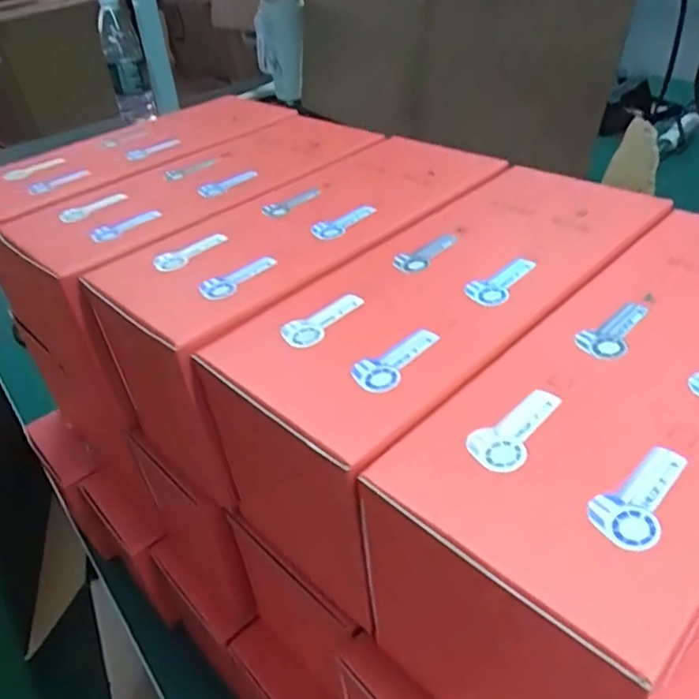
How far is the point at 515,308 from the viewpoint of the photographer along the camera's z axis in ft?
0.641

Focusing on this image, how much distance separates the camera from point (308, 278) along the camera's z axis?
220 millimetres

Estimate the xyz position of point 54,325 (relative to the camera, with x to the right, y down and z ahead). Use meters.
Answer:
(-0.155, -0.013, 0.314)

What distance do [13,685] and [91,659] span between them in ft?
0.434

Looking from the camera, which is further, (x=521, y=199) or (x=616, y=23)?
(x=616, y=23)

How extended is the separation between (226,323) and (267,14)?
0.995m

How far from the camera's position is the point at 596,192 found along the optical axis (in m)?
0.245

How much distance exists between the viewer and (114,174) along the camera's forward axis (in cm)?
31.4

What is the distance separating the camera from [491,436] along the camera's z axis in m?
0.153

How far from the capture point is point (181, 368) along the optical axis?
0.201 m

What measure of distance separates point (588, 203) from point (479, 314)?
3.30 inches

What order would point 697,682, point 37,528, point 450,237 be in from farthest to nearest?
point 37,528
point 450,237
point 697,682

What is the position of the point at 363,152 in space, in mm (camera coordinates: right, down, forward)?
(7, -102, 309)

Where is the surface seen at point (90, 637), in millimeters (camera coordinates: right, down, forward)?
(-486, 540, 1120)

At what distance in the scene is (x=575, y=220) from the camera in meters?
0.232

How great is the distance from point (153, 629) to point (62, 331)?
0.663 ft

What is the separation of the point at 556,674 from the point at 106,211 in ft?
0.843

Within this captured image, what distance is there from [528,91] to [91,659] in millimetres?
1214

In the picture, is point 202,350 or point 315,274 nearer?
point 202,350

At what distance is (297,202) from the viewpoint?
0.888 feet

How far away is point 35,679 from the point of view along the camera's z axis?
3.609ft

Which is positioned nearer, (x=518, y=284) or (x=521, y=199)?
(x=518, y=284)

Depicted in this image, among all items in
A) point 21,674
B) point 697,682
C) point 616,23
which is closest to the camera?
point 697,682
